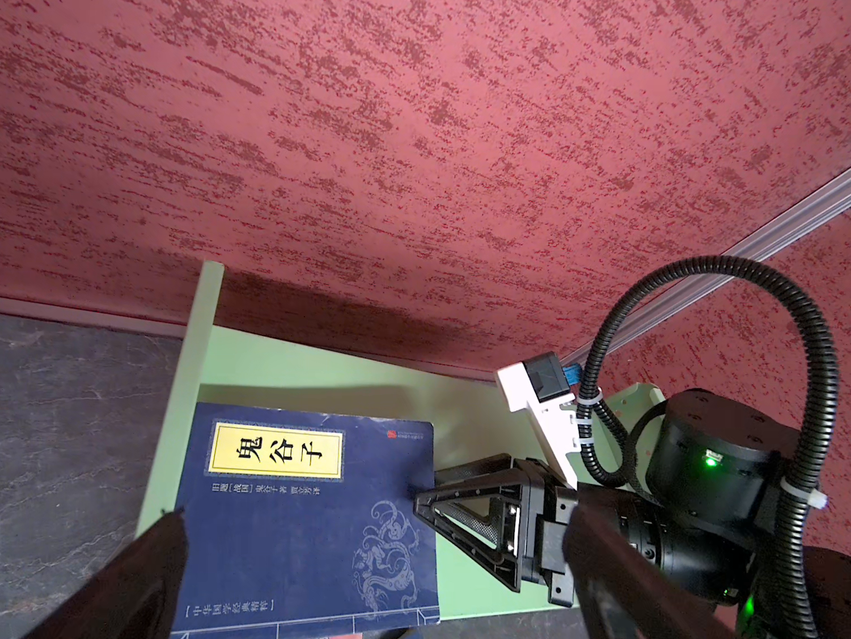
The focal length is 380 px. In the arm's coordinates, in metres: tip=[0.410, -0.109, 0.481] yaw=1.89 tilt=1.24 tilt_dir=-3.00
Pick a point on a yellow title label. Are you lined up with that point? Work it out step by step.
Yellow title label: pixel (253, 450)
Where the gripper would land if lowered vertically: (226, 611)
Offset right in the picture ≈ -0.006 m, ignoring height (the point only appears right of the landing spot because of the viewpoint)
Offset up in the picture ≈ 0.085 m
Picture right, in the arm's axes = (cos(yaw), sin(yaw)) = (cos(1.89), sin(1.89)) = (-0.314, 0.949)
Picture up, in the arm's axes = (-sin(yaw), cos(yaw)) = (-0.949, -0.314)
Move = offset right × picture right + offset up × picture up = -0.006 × (-0.314, 0.949) + 0.085 × (-0.949, -0.314) = (-0.079, -0.032) m
Target = tip + move = (0.410, -0.109) + (-0.079, -0.032) = (0.331, -0.141) m
Length of the move = √((-0.079)² + (-0.032)²) = 0.085 m
Lined up (within 0.02 m)? 0.085 ≥ 0.02, so no
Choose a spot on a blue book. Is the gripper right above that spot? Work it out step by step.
Blue book: pixel (310, 545)
Where the gripper would land if lowered vertically: (226, 611)
Offset right in the picture ≈ 0.044 m
Offset up in the picture ≈ 0.036 m
Picture right, in the arm's axes = (cos(yaw), sin(yaw)) = (cos(1.89), sin(1.89)) = (-0.314, 0.949)
Picture up, in the arm's axes = (-sin(yaw), cos(yaw)) = (-0.949, -0.314)
Move = offset right × picture right + offset up × picture up = 0.044 × (-0.314, 0.949) + 0.036 × (-0.949, -0.314) = (-0.048, 0.030) m
Target = tip + move = (0.410, -0.109) + (-0.048, 0.030) = (0.362, -0.079) m
Length of the move = √((-0.048)² + 0.030²) = 0.057 m
Lined up (within 0.02 m)? 0.057 ≥ 0.02, so no
